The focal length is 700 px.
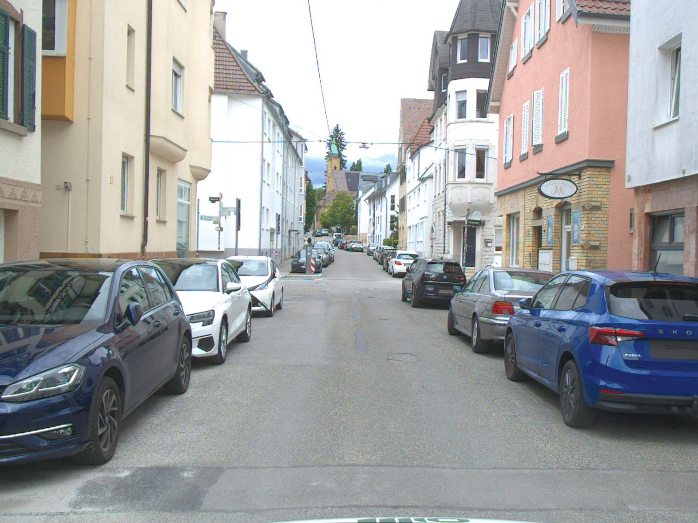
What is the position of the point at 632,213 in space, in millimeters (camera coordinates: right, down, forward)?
(6945, -1129, 16982)

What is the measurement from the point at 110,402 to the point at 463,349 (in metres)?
7.73

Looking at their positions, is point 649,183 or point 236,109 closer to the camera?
point 649,183

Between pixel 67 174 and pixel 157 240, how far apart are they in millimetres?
4696

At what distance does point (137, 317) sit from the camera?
231 inches

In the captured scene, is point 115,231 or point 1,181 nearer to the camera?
point 1,181

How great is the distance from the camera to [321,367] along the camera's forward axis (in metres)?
9.87

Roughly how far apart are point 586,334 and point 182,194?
61.5 ft

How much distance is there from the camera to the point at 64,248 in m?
15.7

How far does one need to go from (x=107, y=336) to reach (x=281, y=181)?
4904cm

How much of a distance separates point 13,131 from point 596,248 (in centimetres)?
1303

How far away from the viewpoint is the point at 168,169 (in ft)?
69.4

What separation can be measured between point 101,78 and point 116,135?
53.3 inches

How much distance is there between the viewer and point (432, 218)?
5555 cm

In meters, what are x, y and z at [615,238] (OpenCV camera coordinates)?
(6.67, -0.55, 17.39)

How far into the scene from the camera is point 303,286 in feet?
99.9

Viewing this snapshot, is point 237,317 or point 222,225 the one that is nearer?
point 237,317

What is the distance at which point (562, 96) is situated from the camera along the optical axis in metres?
19.7

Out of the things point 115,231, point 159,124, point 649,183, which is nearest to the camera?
point 649,183

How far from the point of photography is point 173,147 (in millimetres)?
20244

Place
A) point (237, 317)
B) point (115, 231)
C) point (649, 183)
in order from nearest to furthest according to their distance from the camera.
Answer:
point (237, 317), point (649, 183), point (115, 231)

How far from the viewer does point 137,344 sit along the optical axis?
598cm

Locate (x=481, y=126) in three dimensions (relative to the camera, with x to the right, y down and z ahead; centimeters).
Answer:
(745, -728, 3938)
